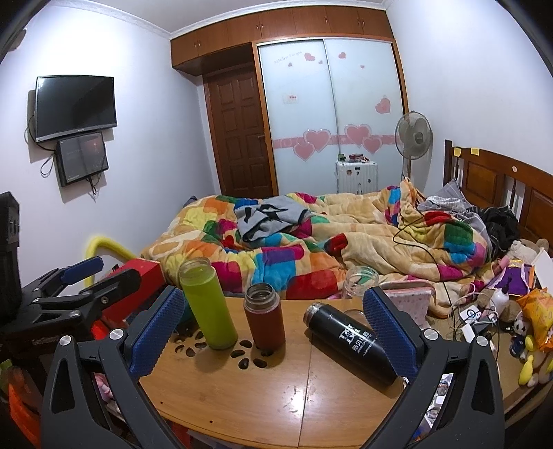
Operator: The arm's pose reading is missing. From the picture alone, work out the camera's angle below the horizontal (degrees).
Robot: approx. 22°
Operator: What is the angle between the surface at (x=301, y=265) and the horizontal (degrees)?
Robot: approx. 27°
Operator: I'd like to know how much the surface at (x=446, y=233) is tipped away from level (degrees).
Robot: approx. 72°
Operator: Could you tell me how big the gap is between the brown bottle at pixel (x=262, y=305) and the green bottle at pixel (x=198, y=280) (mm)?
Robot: approx. 36 mm
